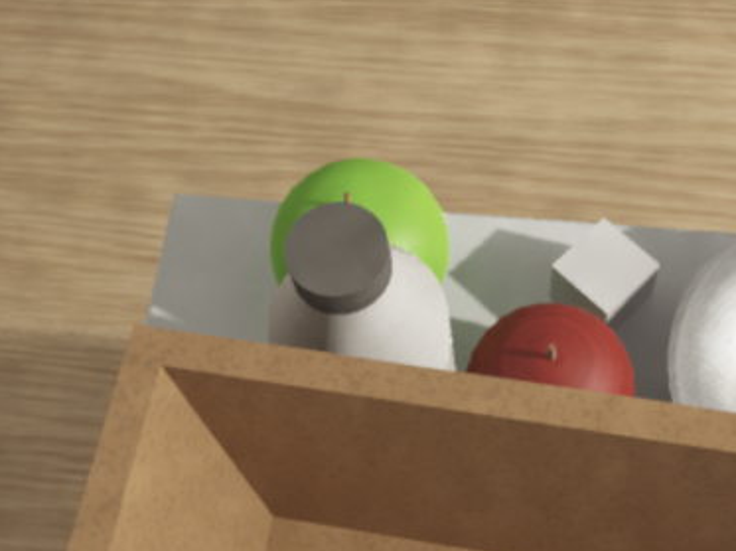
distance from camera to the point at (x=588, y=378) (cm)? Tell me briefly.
Close to 42.6 cm.
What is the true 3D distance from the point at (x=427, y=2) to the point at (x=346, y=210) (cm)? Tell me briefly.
104.7 cm or so.
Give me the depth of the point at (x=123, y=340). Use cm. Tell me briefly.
Depth: 120.1 cm.
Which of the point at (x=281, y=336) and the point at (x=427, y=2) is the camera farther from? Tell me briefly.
The point at (x=427, y=2), it's more distant.
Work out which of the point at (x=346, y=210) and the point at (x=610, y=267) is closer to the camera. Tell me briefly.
Closer: the point at (x=346, y=210)
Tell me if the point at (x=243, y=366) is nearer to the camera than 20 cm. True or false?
False.
